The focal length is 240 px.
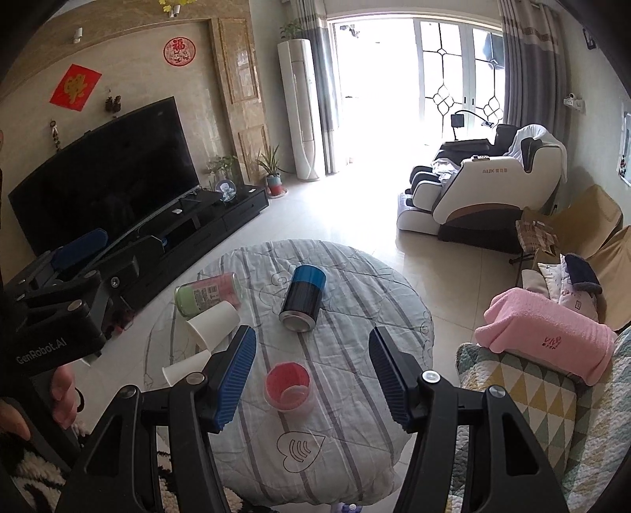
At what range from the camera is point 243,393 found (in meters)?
0.337

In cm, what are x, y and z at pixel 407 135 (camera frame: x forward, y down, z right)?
(265.8, -177.9, 127.6)

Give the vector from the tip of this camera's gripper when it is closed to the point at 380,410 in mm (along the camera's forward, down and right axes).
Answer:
(166, 163, 98)

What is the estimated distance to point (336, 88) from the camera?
7.311 feet

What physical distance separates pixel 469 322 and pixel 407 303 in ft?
3.323

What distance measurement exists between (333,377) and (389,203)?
6.832 feet

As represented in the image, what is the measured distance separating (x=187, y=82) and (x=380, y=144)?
100.85 inches

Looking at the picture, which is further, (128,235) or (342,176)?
(342,176)

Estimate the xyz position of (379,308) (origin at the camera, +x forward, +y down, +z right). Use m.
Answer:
(0.430, 0.070, 0.125)

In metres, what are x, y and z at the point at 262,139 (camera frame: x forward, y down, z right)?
(2.254, -1.368, -0.507)

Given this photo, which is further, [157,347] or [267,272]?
[267,272]

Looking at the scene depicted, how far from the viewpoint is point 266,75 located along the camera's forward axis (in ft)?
6.379

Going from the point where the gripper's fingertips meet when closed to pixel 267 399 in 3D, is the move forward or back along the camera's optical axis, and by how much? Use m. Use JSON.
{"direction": "forward", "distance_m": 0.157}

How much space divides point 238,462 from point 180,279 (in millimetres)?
1671

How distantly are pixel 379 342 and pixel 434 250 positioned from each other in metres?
1.736

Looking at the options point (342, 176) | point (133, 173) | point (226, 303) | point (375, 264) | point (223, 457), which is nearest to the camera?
point (223, 457)

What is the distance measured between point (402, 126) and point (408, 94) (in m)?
0.471

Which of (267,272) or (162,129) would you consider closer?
(267,272)

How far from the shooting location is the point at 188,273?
5.561 ft

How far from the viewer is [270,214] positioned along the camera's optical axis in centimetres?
219.1

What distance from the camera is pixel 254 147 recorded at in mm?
2206

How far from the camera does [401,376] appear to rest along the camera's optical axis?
0.081 m

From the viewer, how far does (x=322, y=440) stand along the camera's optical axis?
0.273m

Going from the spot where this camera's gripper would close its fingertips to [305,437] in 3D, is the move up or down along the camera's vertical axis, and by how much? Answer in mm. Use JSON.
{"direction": "down", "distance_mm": 193}

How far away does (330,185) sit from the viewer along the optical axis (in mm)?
2542

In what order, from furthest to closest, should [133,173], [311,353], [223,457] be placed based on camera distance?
[133,173] → [311,353] → [223,457]

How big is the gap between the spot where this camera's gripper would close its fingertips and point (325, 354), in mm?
269
